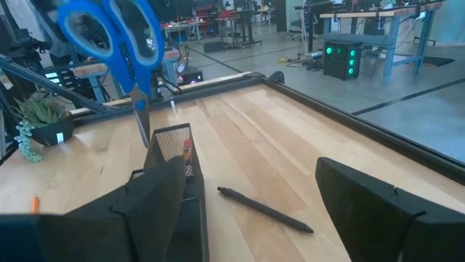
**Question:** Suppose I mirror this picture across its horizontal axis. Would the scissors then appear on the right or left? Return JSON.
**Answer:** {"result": "left"}

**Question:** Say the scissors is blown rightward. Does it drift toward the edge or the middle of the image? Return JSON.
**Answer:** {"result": "the middle"}

